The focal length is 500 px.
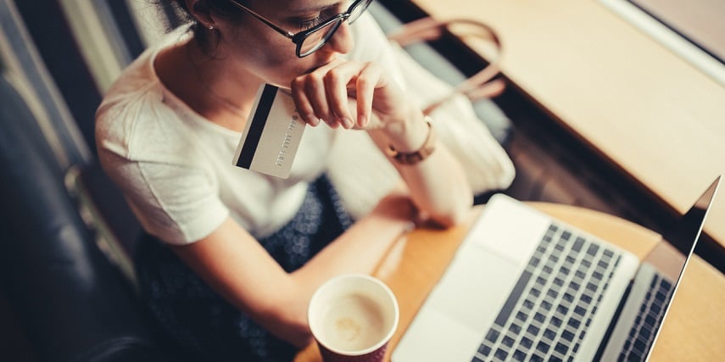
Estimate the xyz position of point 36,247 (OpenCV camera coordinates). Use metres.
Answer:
(-0.62, 0.13, 0.95)

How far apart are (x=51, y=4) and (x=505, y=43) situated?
4.53ft

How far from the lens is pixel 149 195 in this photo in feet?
2.70

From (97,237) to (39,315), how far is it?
60 cm

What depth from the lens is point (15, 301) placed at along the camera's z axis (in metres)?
0.93

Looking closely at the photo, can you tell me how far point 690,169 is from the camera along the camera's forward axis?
972 mm

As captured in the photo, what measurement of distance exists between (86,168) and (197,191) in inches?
37.2

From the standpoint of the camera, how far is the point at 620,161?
995 millimetres

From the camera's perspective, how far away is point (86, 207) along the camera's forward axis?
1.47 metres

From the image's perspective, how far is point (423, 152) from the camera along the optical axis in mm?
966

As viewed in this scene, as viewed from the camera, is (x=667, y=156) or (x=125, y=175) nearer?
(x=125, y=175)

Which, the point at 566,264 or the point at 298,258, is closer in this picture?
the point at 566,264

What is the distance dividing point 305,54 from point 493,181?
2.20 feet

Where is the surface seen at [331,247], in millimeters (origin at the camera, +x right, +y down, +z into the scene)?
(-58, 127, 956)

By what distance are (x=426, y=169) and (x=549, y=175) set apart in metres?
0.75

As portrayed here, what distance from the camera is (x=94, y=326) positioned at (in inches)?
35.3

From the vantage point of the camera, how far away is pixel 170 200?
0.83m

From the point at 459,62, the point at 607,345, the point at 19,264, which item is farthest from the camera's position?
the point at 459,62

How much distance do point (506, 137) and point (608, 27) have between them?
1.14 feet

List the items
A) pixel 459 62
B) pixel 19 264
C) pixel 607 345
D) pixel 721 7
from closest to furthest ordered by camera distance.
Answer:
pixel 607 345 < pixel 19 264 < pixel 721 7 < pixel 459 62

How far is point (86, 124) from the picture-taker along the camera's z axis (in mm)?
1802

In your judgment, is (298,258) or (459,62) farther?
(459,62)

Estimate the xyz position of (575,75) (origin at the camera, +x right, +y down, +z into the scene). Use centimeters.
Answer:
(48, -24, 112)
